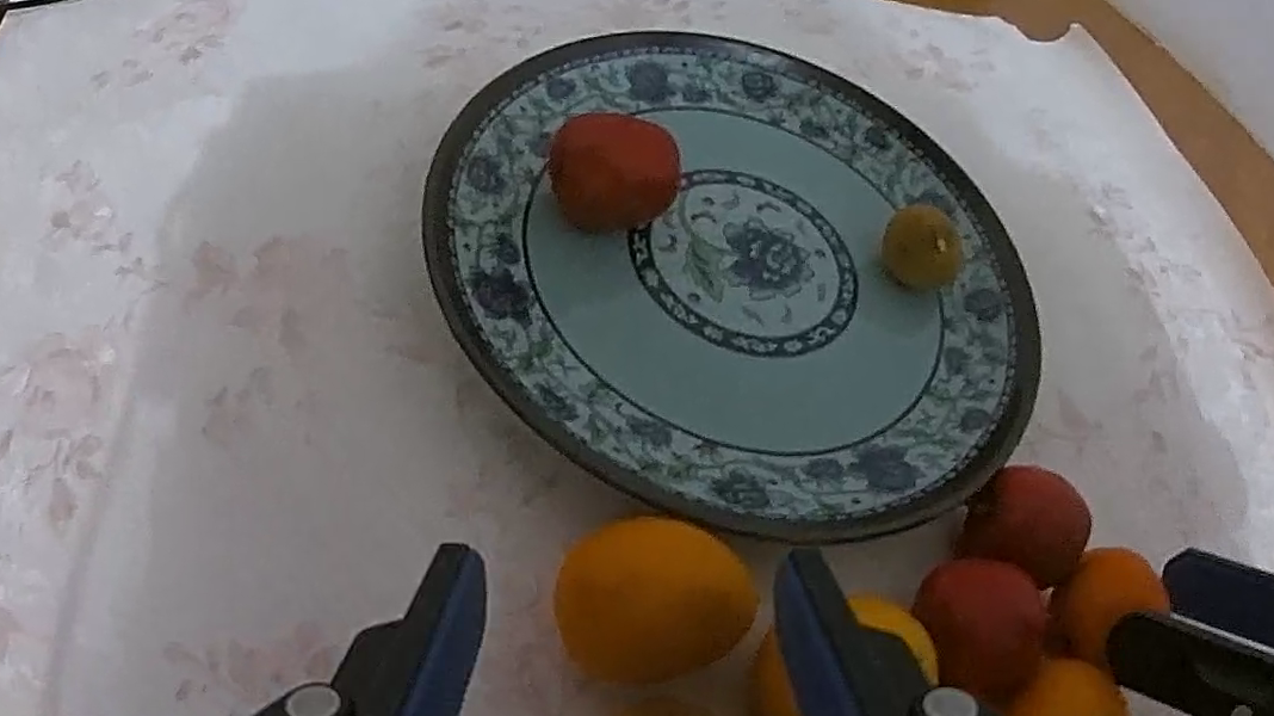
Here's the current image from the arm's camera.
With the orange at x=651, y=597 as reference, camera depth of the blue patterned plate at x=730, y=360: farther.
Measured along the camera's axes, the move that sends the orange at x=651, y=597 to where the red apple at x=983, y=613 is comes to 69 mm to the right, 11 mm down and 10 mm forward.
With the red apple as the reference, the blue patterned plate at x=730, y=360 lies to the left in the picture.
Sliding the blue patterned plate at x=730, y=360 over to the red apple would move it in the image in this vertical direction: down.
